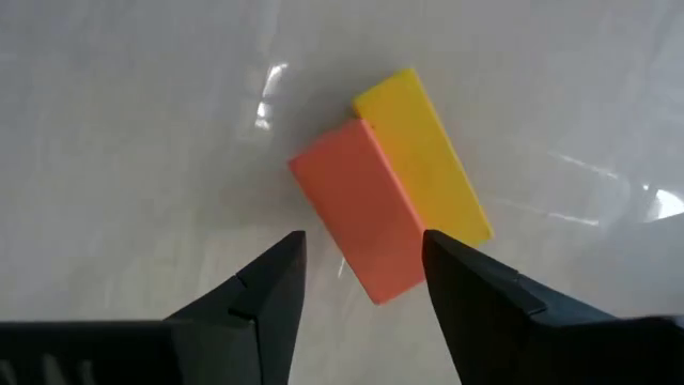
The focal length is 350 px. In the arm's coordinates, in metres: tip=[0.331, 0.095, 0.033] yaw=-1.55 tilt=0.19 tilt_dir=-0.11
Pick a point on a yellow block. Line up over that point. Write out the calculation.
Yellow block: pixel (395, 107)
Going straight down, the gripper lands at: (369, 237)
Offset right in the picture ~ 0.010 m
Offset up in the picture ~ 0.044 m
Picture right, in the arm's axes = (cos(yaw), sin(yaw)) = (cos(-1.55), sin(-1.55)) = (0.021, -1.000)
Picture up, in the arm's axes = (-sin(yaw), cos(yaw)) = (1.000, 0.021)
Move = offset right * picture right + offset up * picture up = 0.010 * (0.021, -1.000) + 0.044 * (1.000, 0.021) = (0.044, -0.009) m
Target = tip + move = (0.331, 0.095) + (0.044, -0.009) = (0.375, 0.086) m
Distance to move = sqrt(0.044**2 + (-0.009)**2) = 0.045 m
Lined up to begin with (within 0.02 m)? 0.045 >= 0.02, so no
